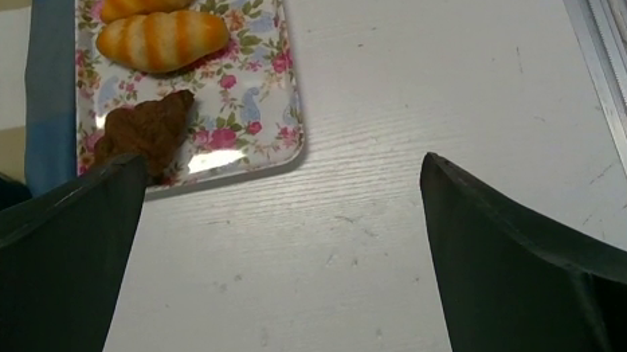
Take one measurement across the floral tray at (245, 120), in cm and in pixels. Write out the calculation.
Actual size ≈ 21.5 cm
Edge pixels: (75, 65), (286, 29)
Size in the image = √((286 − 75)² + (65 − 29)²) = 214 px
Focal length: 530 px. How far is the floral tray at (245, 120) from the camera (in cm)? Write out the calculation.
Depth = focal length × actual size / size in the image = 530 × 21.5 / 214 = 53.2 cm
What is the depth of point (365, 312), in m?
0.420
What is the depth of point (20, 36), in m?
0.555
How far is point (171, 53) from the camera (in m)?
0.488
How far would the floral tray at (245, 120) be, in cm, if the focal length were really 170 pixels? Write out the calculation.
Depth = focal length × actual size / size in the image = 170 × 21.5 / 214 = 17.1 cm
